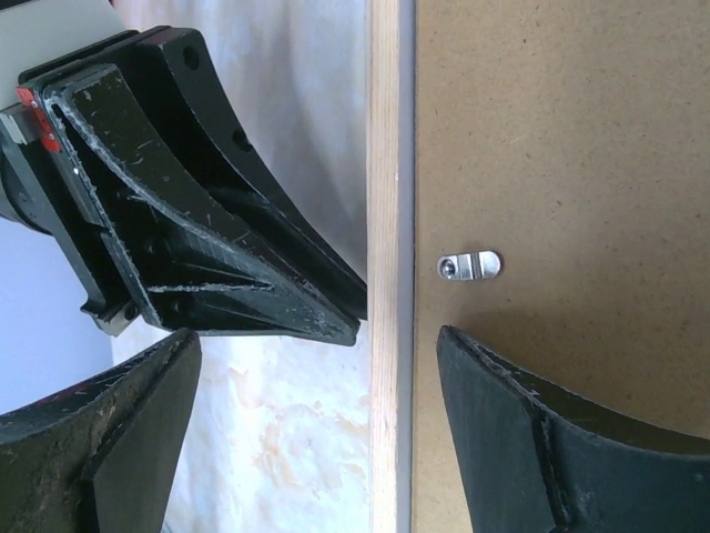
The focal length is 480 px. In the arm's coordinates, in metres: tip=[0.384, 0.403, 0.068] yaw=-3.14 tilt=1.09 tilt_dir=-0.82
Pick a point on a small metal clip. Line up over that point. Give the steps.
Small metal clip: pixel (477, 265)
Going straight down, the gripper lands at: (394, 319)
Error right in the image ≈ 0.035 m
Error up in the image ≈ 0.024 m
Image right, in the arm's axes = (cos(yaw), sin(yaw)) = (cos(-3.14), sin(-3.14)) = (-1.000, -0.002)
Image up, in the arm's axes = (-sin(yaw), cos(yaw)) = (0.002, -1.000)
Move = error right * image right + error up * image up = 0.035 * (-1.000, -0.002) + 0.024 * (0.002, -1.000) = (-0.035, -0.024) m
Target = tip + move = (0.384, 0.403) + (-0.035, -0.024) = (0.349, 0.379) m
Distance to move = sqrt((-0.035)^2 + (-0.024)^2) = 0.042 m
Lined up to begin with (within 0.02 m)? 0.042 >= 0.02, so no
